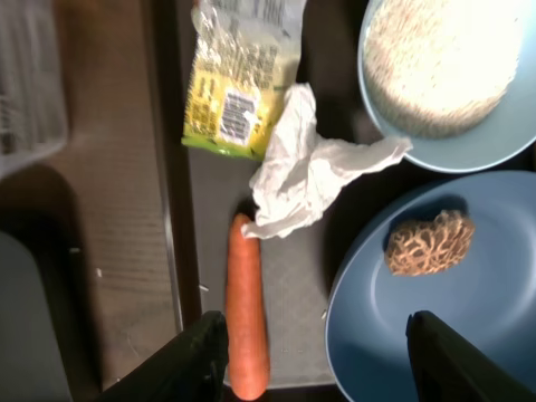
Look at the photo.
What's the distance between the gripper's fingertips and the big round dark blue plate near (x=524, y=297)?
261 mm
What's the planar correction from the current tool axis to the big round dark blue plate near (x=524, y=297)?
166 mm to the right / 126 mm down
